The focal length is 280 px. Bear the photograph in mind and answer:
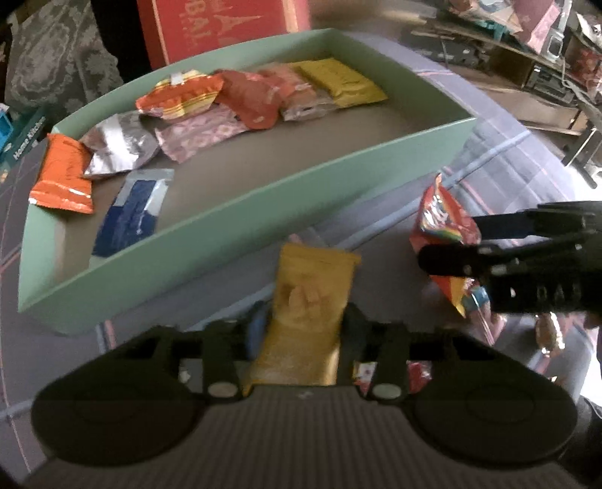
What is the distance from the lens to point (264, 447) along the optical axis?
42mm

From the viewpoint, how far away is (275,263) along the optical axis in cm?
18.8

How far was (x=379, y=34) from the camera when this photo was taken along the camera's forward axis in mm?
585

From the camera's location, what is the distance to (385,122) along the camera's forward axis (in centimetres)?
26.9

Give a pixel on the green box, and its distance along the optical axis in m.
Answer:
[225,240], 0.165 m

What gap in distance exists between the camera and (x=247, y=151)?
0.241 meters

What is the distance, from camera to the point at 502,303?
0.098m

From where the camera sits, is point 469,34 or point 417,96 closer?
point 417,96

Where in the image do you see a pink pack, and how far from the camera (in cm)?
[199,137], 23.7 cm

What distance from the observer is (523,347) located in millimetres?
152

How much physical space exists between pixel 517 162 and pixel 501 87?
2.889 ft

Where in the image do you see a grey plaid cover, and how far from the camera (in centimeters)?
(507, 150), 26.5 centimeters

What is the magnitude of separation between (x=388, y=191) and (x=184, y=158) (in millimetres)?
180

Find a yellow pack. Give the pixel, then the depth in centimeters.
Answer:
[340,81], 27.5 centimeters

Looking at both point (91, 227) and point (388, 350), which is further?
point (91, 227)

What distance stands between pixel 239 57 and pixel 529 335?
41.5 cm

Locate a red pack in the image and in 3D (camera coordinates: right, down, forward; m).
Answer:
(252,98), at (-0.054, -0.149, 0.261)

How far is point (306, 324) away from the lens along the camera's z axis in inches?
5.50

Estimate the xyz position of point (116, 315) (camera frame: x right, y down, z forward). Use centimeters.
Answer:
(-13.6, 5.3, 16.4)

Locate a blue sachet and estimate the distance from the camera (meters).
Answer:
(131,214), 0.189 meters

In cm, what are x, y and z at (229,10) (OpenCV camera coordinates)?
(-14.7, -45.8, 39.9)

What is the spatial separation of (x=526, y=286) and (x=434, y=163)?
163mm
